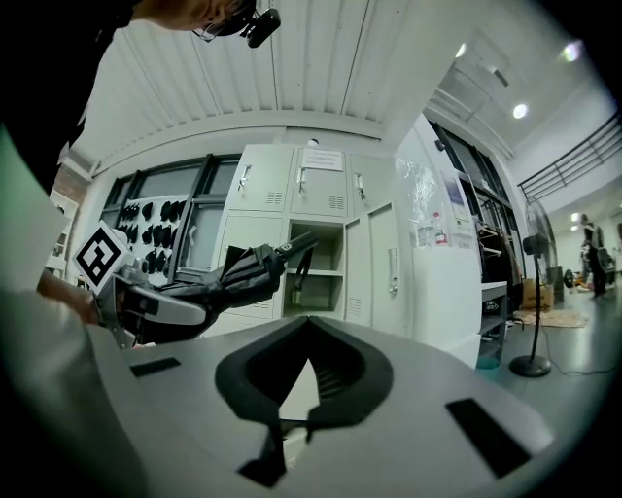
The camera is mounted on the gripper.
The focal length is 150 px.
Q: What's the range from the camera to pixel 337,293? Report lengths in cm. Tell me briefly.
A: Depth: 74.0 centimetres.
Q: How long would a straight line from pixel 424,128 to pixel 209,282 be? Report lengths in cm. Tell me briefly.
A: Approximately 318.7 centimetres.
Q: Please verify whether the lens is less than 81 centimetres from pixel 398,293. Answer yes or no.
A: yes
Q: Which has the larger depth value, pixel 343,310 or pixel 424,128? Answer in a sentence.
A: Pixel 424,128 is the more distant one.
